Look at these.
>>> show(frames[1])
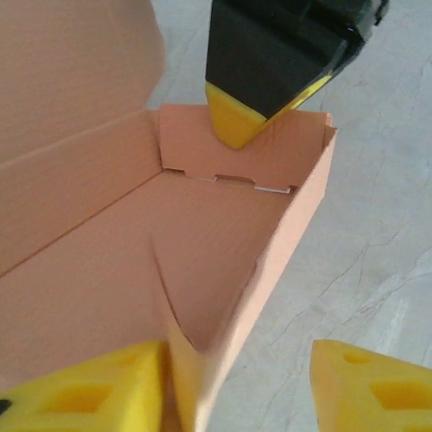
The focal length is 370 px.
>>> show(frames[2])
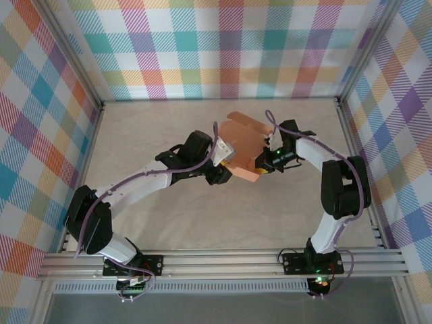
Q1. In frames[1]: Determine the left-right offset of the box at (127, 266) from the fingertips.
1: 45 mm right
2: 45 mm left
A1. 2

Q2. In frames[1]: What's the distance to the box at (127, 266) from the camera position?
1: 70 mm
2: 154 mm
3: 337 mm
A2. 2

